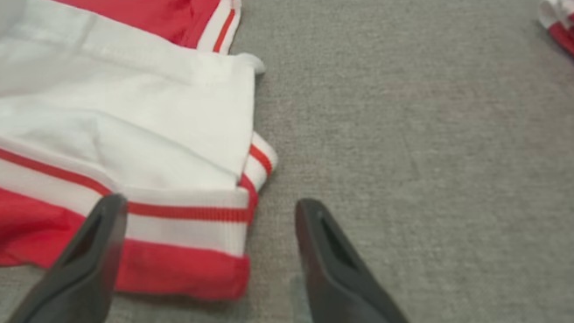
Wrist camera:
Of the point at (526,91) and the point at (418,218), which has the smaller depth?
point at (418,218)
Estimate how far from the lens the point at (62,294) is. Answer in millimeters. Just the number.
69
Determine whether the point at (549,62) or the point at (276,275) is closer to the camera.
point at (276,275)
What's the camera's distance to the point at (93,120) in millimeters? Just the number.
138
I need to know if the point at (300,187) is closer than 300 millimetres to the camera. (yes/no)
yes
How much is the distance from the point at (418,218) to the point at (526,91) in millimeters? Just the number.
81
